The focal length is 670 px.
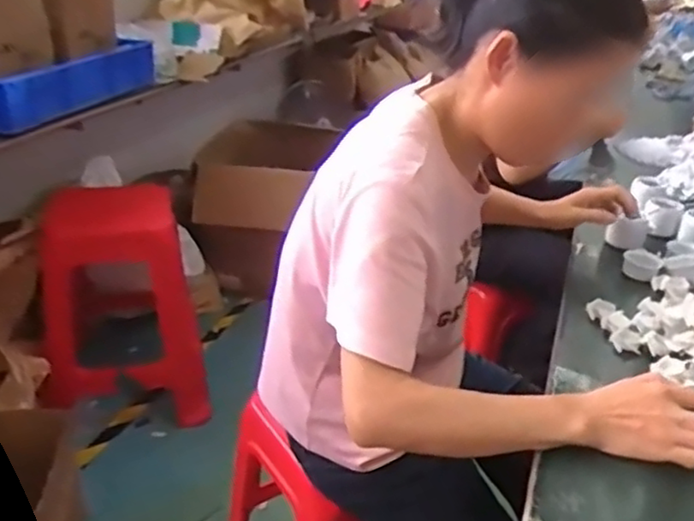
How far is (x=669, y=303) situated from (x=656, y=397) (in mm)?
269

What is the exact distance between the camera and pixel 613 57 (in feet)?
2.342

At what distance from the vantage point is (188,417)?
1.775 meters

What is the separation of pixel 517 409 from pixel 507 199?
466 mm

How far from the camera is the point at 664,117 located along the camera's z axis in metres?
2.064

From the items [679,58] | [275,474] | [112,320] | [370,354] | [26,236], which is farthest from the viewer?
[679,58]

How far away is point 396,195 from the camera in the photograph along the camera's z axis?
27.29 inches

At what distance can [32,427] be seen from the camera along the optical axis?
4.319ft

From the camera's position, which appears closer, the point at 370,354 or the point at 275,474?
the point at 370,354

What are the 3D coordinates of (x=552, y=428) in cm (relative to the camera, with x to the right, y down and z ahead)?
(19.6, 16.0, 63.7)

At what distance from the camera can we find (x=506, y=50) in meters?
0.708

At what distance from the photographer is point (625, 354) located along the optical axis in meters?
0.804

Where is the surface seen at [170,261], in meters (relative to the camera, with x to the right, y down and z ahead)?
(-0.434, 0.003, 1.644)

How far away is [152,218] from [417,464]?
1.008 m

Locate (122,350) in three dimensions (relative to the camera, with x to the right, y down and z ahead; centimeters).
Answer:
(-69.9, 28.1, 208.3)

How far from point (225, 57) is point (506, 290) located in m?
1.352

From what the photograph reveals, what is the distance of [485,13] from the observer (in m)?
0.745

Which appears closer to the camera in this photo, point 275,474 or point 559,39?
point 559,39

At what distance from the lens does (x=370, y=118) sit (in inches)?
32.27

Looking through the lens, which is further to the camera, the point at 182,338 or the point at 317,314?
the point at 182,338

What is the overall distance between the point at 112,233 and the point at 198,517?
2.275ft

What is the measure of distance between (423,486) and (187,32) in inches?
72.02

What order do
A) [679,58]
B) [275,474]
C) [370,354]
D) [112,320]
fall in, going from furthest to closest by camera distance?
1. [679,58]
2. [112,320]
3. [275,474]
4. [370,354]
